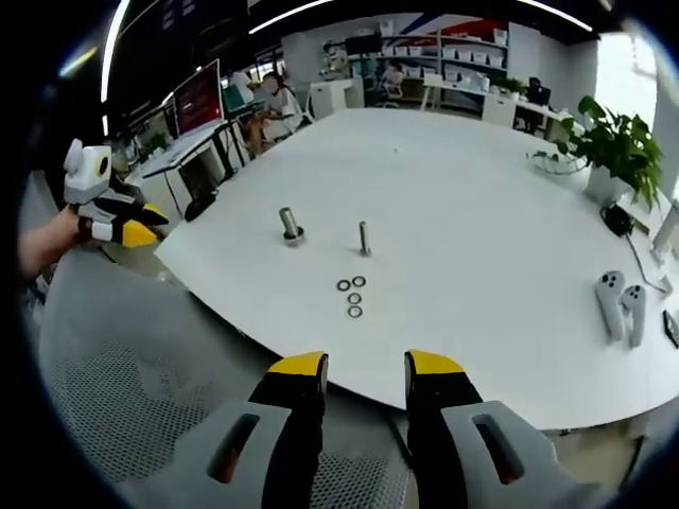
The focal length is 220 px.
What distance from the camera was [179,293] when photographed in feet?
1.10

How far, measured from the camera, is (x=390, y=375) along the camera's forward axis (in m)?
0.22

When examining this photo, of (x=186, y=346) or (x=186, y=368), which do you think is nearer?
(x=186, y=368)

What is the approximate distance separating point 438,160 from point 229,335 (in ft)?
1.99

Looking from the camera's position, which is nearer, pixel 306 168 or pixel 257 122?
pixel 306 168

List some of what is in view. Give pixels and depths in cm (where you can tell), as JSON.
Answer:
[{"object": "thin threaded stud", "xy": [364, 238], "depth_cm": 31.6}, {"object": "white table", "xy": [479, 212], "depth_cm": 38.1}, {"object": "potted plant", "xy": [615, 159]}, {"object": "grey mesh chair", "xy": [128, 403]}]

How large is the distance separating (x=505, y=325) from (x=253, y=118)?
118.00 inches

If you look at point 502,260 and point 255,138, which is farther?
point 255,138

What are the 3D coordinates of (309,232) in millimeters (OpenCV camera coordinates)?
(-83, -39, 392)

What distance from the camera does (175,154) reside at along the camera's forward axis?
0.50 meters

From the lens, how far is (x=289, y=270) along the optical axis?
1.109ft

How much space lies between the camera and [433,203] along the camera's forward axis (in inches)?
16.17

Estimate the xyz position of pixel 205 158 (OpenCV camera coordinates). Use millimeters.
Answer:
(-1467, -938, 1671)

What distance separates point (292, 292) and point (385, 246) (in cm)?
15.8

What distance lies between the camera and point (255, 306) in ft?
0.98

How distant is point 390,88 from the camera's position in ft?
11.95

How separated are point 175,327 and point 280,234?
0.27m

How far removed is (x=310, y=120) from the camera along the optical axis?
7.633ft
